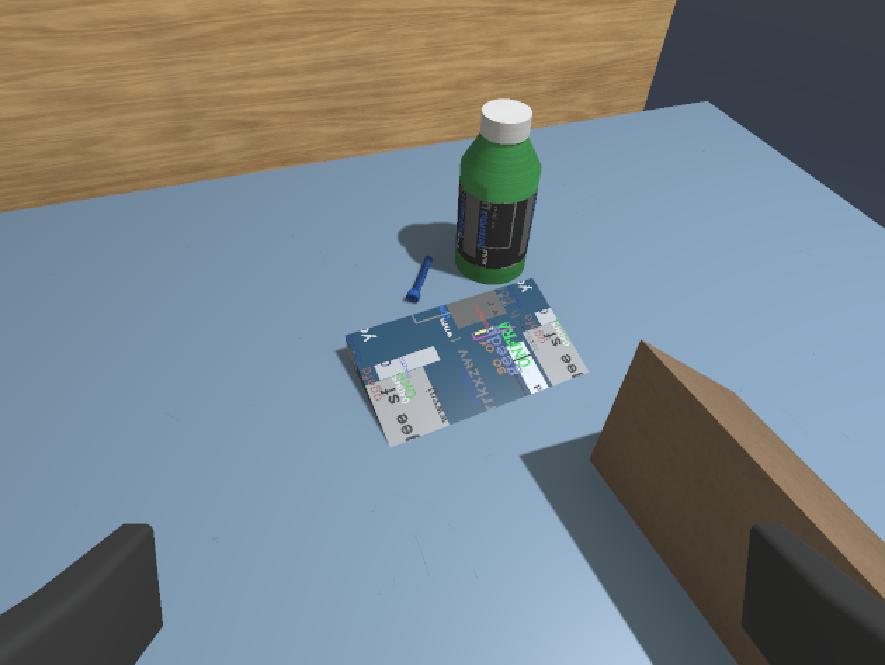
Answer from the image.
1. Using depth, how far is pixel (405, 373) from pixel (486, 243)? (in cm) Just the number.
10.5
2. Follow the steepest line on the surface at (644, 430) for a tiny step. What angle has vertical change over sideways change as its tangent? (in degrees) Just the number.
90
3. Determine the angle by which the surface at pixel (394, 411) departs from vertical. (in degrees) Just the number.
77
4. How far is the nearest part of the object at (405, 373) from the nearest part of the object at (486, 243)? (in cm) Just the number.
1.7
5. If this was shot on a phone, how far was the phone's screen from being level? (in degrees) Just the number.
42
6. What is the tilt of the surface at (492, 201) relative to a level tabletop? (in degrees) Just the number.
90
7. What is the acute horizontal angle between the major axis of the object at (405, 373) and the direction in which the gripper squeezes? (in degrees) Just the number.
25
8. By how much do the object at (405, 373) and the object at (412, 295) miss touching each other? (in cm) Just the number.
2.2
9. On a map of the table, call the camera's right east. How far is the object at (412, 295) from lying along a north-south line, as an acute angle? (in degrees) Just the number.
12
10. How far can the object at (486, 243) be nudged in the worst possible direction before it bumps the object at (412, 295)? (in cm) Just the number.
1.7
